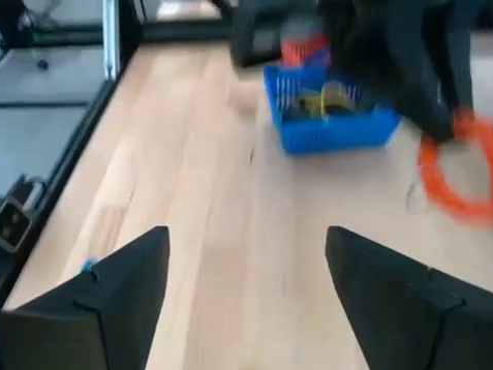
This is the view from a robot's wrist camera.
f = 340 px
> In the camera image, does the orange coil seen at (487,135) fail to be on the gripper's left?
Yes.
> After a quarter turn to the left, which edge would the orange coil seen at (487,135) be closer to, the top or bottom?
Top.
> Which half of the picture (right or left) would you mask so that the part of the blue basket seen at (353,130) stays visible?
Left.
